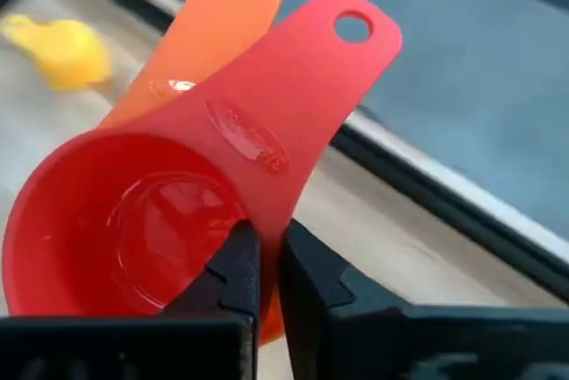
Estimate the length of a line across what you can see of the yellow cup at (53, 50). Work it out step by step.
Actual size ≈ 6.3 cm
Endpoints: (37, 66), (81, 24)
Apparent size = √((81 - 37)² + (66 - 24)²) = 61 px
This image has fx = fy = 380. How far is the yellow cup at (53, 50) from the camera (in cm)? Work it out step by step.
Depth = focal length × actual size / apparent size = 380 × 6.3 / 61 = 39.2 cm
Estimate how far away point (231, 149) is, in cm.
10.7
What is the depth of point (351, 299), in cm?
6.3
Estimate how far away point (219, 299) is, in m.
0.062
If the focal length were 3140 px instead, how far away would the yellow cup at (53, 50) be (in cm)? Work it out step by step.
Depth = focal length × actual size / apparent size = 3140 × 6.3 / 61 = 324.3 cm
